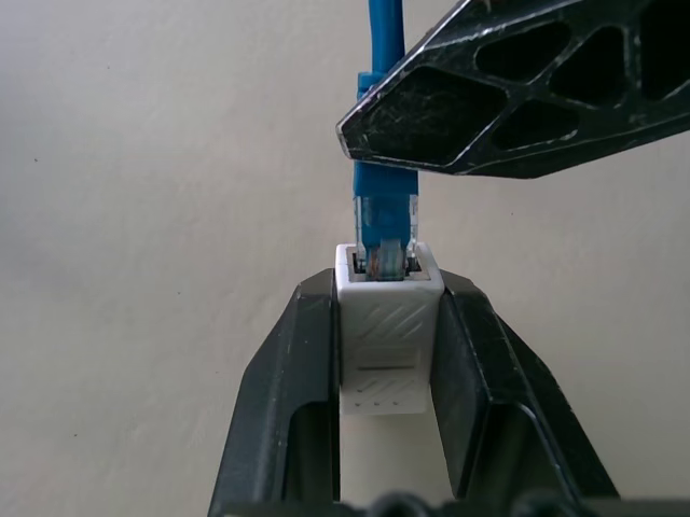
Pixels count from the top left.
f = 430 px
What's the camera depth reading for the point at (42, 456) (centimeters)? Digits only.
10
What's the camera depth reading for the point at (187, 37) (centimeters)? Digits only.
14
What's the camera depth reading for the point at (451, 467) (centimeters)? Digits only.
7
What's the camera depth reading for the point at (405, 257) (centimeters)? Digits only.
8
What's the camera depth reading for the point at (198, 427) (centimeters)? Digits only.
10
